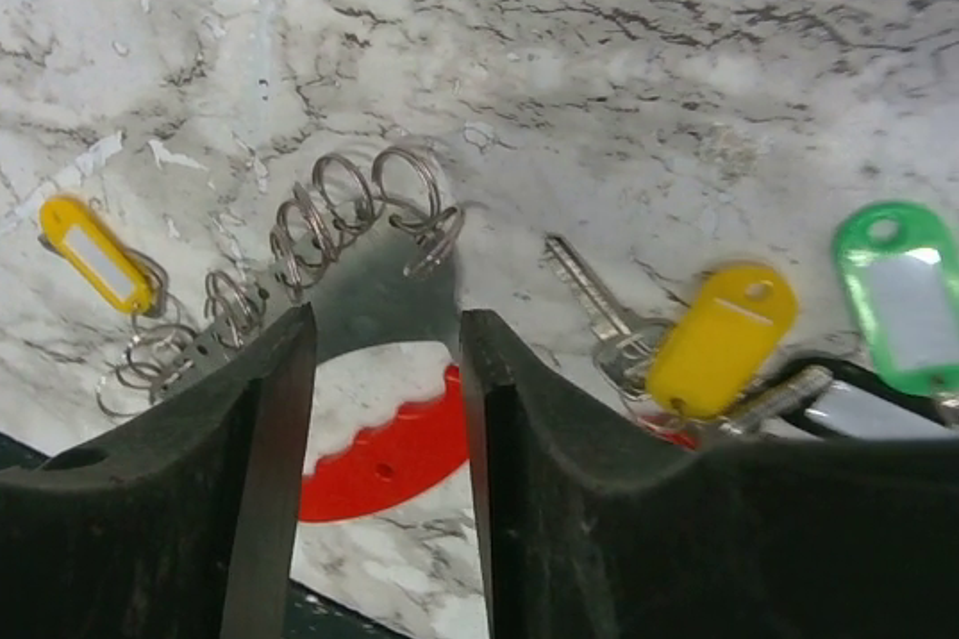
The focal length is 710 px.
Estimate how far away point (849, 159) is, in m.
0.148
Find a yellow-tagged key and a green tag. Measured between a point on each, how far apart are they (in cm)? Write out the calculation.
Yellow-tagged key: at (743, 311), depth ~ 16.7 cm
Green tag: at (893, 252), depth ~ 15.1 cm
Offset in the image plane ~ 3.0 cm
Depth offset = 16.7 - 15.1 = 1.6 cm
Distance = sqrt(offset in the image plane**2 + depth offset**2) = sqrt(3.0**2 + 1.6**2) = 3.4 cm
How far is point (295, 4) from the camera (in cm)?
17.6
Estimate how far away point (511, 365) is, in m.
0.107
